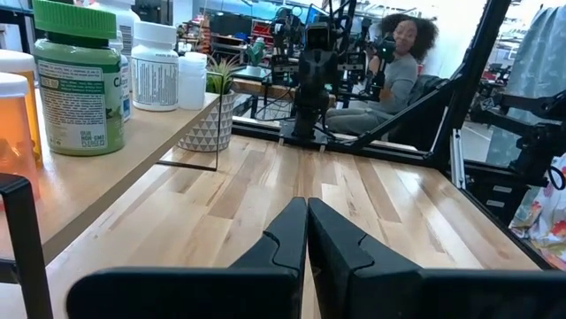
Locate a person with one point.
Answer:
(402, 53)

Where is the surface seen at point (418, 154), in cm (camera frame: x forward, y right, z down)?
(78.2, 36.7, -2.0)

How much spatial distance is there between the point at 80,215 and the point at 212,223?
0.851 feet

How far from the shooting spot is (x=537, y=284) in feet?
0.115

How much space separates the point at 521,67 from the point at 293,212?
132.83 inches

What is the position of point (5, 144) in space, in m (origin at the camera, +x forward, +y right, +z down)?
(0.136, -0.134, -0.008)

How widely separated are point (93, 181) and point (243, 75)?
1786 millimetres

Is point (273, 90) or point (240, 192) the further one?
point (273, 90)

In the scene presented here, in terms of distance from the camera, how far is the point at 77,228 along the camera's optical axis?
5.66 inches

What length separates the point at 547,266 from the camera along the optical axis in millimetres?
414

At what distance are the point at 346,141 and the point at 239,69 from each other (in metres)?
1.435

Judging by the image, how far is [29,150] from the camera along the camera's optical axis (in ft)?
0.471

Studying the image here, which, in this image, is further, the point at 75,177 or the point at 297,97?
the point at 297,97

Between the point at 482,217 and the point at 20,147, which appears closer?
the point at 20,147

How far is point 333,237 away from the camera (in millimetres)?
73

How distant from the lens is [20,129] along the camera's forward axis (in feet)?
0.445

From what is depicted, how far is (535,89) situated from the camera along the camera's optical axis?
2408mm

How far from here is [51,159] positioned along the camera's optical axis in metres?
0.189
